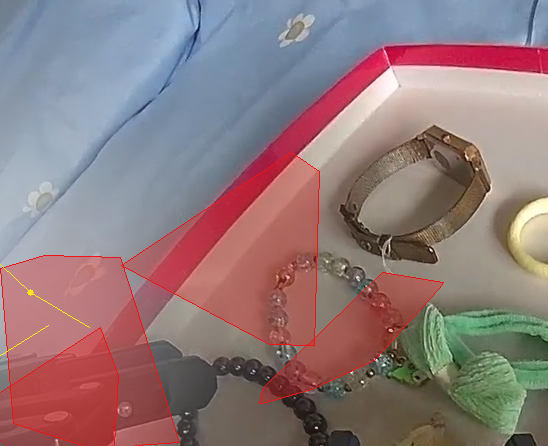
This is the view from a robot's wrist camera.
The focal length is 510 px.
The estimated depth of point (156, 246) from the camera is 35.2 cm.
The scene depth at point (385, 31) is 40.9 cm.
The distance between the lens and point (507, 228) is 17.2 cm.
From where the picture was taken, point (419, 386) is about 14.7 cm away.
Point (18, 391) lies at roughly 17.7 cm from the camera.
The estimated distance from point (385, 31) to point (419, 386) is 34.1 cm.
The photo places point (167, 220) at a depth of 36.8 cm.
